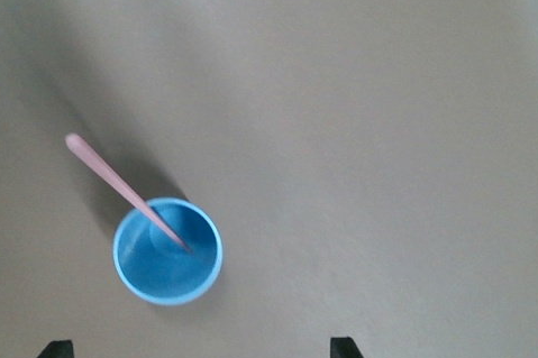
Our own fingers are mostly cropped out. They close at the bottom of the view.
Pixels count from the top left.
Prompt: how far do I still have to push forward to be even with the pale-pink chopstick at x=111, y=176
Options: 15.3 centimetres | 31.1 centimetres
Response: 15.3 centimetres

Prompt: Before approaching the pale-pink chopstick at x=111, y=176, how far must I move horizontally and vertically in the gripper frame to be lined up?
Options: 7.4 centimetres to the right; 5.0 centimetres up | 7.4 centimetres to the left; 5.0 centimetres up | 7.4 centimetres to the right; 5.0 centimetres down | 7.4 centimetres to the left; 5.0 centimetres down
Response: 7.4 centimetres to the left; 5.0 centimetres up

